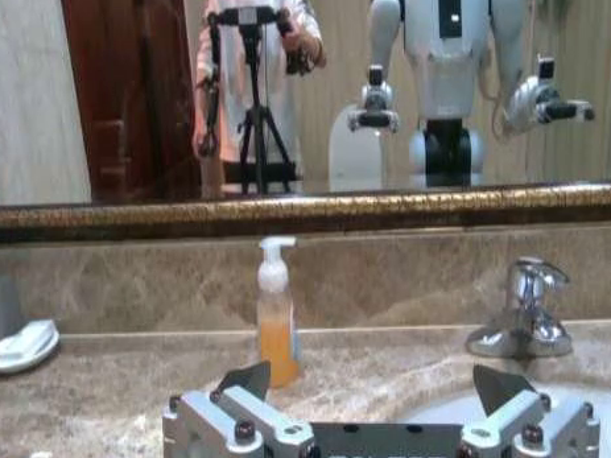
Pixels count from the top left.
<question>Which object lies further away from the lens, the surface at x=356, y=300 or the surface at x=607, y=19?
A: the surface at x=607, y=19
B: the surface at x=356, y=300</question>
<answer>A: the surface at x=607, y=19</answer>
<question>Which object lies further away from the lens, the surface at x=395, y=243 or the surface at x=455, y=75?
A: the surface at x=395, y=243
B: the surface at x=455, y=75</question>
<answer>B: the surface at x=455, y=75</answer>
<question>Which object lies further away from the lens, the surface at x=283, y=304 or the surface at x=451, y=436?
A: the surface at x=451, y=436
B: the surface at x=283, y=304</question>
<answer>B: the surface at x=283, y=304</answer>
<question>Find the depth of the surface at x=387, y=438.
A: 14 cm
B: 7 cm
C: 2 cm
D: 4 cm</question>
<answer>A: 14 cm</answer>
<question>Length of the straight line joining the surface at x=395, y=243 and the surface at x=607, y=19?
A: 31 cm
B: 226 cm
C: 117 cm
D: 60 cm</question>
<answer>B: 226 cm</answer>
<question>What distance separates the surface at x=451, y=436 from the surface at x=356, y=300?
A: 27 cm
B: 115 cm
C: 56 cm
D: 13 cm</question>
<answer>C: 56 cm</answer>
<question>Length of the straight line joining the surface at x=387, y=438 and the surface at x=283, y=304?
A: 46 cm
B: 82 cm
C: 26 cm</question>
<answer>A: 46 cm</answer>
